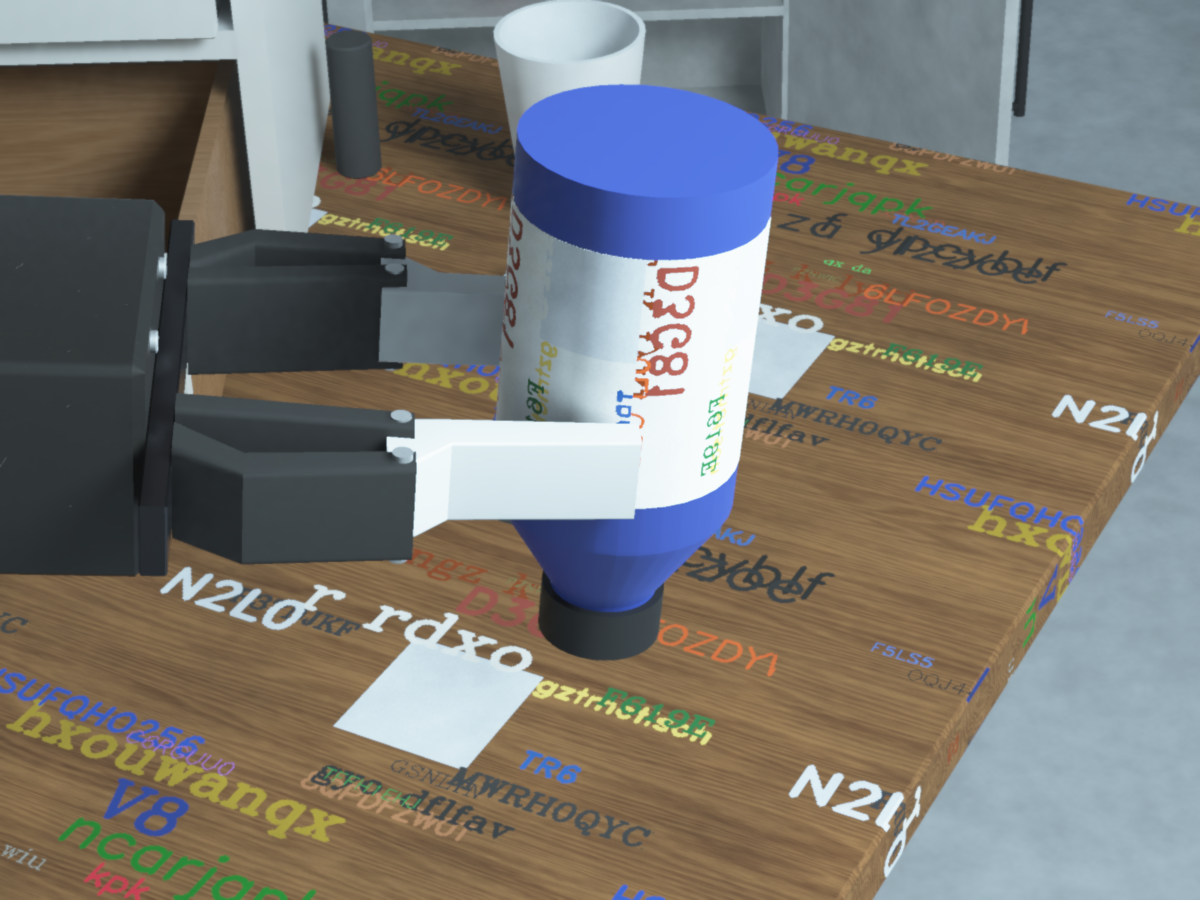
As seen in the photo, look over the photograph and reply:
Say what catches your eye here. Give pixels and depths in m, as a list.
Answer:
- bottle [634, 330]: 0.565 m

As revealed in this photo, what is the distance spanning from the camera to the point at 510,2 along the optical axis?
2681 mm

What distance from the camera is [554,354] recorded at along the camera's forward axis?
57.4 centimetres

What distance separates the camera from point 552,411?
0.581 meters

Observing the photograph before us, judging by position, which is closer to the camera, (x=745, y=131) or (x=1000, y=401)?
(x=745, y=131)

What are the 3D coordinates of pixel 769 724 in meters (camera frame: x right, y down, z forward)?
(0.069, 0.111, 1.056)

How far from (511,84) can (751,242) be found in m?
0.807

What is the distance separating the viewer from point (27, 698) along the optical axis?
1.082 metres

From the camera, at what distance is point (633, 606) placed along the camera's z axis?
24.62 inches

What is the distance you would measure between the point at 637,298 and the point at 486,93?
1002 mm

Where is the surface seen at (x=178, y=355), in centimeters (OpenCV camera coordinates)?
(-9.5, -2.1, 58.8)

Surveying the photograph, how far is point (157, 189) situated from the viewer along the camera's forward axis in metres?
1.356

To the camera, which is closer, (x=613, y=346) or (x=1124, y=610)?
(x=613, y=346)

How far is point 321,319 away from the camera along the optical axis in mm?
622

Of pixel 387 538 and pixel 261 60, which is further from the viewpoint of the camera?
pixel 261 60

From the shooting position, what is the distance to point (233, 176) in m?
1.303

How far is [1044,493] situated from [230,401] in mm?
684

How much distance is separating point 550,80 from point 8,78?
10.84 inches
